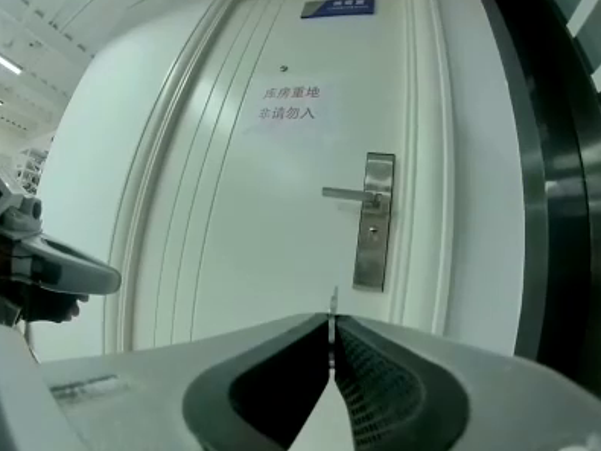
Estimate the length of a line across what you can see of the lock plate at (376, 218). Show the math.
Real span ≈ 33.0 cm
Opposite edges: (368, 290), (382, 154)
Apparent span = sqrt((382 - 368)^2 + (290 - 154)^2) = 137 px
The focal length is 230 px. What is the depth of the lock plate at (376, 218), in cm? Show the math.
Depth = focal length * real span / apparent span = 230 * 33.0 / 137 = 55.4 cm
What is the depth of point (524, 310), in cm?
37.7
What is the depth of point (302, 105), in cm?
65.6
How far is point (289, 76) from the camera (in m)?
0.70
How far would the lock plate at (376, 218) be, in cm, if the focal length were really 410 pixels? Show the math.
Depth = focal length * real span / apparent span = 410 * 33.0 / 137 = 98.8 cm
